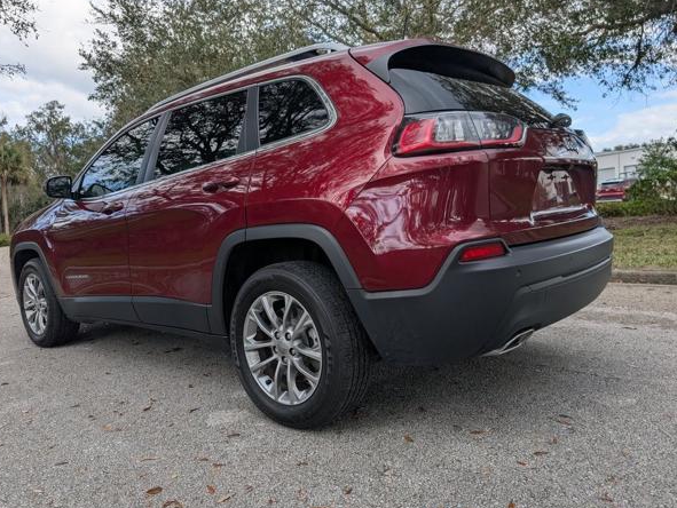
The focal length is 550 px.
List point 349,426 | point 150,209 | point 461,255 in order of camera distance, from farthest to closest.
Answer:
point 150,209, point 349,426, point 461,255

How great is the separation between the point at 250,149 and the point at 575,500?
2.18 meters

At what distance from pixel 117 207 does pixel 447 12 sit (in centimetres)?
981

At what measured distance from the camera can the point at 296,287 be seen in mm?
2617

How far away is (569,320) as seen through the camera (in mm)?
4754

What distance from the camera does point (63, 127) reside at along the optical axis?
5576 centimetres

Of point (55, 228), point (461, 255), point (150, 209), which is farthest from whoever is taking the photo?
point (55, 228)

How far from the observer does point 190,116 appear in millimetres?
3446

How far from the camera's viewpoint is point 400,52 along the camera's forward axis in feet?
8.55

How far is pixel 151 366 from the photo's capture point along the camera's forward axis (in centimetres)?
404

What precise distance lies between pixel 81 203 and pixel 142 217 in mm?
1041

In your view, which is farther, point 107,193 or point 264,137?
point 107,193

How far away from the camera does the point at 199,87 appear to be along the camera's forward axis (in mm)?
3551

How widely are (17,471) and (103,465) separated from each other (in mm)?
392

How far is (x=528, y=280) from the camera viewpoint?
233 cm

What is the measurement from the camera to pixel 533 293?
2.35m

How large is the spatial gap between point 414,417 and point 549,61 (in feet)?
36.3

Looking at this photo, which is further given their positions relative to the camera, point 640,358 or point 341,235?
point 640,358

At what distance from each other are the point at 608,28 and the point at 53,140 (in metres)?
57.5

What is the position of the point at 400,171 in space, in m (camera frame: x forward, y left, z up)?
(2.31, -0.26, 0.35)

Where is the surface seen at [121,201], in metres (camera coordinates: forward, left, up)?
(3.73, 1.49, 0.36)

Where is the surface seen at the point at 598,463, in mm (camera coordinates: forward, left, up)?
(2281, -1071, -866)

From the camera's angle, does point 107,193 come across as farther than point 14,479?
Yes
